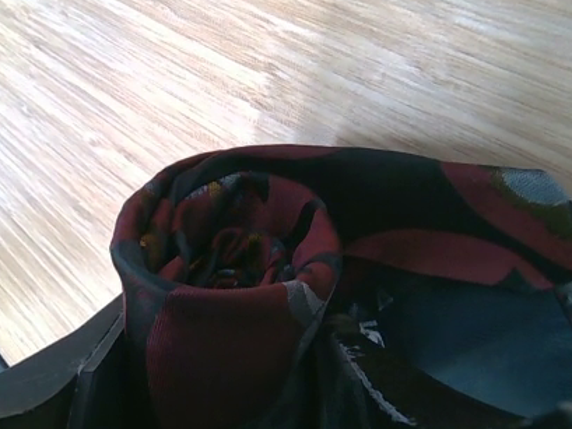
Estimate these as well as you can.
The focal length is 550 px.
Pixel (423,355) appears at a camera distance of 15 cm.
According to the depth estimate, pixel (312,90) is 17 cm from the camera.
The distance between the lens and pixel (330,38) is 17 cm.
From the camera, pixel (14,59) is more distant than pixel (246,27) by 10 cm.
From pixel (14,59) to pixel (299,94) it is 20 cm.
